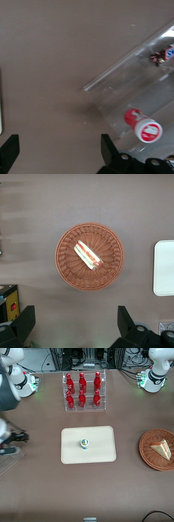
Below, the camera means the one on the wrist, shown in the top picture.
Q1. To pick up the red-and-white lidded bottle at (142, 126), how wide is it across?
a: 5.2 centimetres
b: 8.9 centimetres
A1. a: 5.2 centimetres

Q2. Tell me the distance from the camera to the red-and-white lidded bottle at (142, 126).
a: 48.9 centimetres
b: 30.7 centimetres
A2. b: 30.7 centimetres

